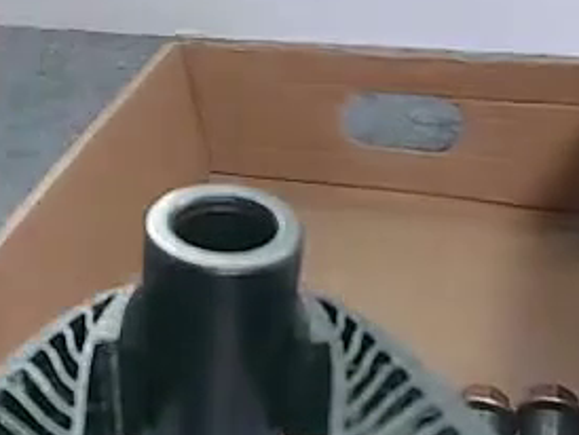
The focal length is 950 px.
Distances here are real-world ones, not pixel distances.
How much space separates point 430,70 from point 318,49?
46 millimetres

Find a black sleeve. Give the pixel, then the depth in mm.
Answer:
(210, 330), 114 mm

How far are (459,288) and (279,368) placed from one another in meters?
0.25

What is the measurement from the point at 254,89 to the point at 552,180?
0.13 metres

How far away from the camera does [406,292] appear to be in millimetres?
364

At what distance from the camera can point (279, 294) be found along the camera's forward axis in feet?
0.38

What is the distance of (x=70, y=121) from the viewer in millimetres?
506

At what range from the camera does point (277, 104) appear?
0.40 m

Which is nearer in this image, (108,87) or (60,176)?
(60,176)

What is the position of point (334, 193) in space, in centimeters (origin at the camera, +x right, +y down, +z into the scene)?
(2.0, -1.1, 41.7)

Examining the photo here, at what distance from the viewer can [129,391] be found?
0.394 feet

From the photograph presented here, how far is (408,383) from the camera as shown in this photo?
0.11 m

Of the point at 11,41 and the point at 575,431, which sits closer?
the point at 575,431

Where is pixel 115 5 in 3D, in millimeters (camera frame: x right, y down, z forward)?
(-101, -123, 551)

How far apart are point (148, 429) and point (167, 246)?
2.6 centimetres

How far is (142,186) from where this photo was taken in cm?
36.8

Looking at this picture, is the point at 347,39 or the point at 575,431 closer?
the point at 575,431

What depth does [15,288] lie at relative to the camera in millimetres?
296
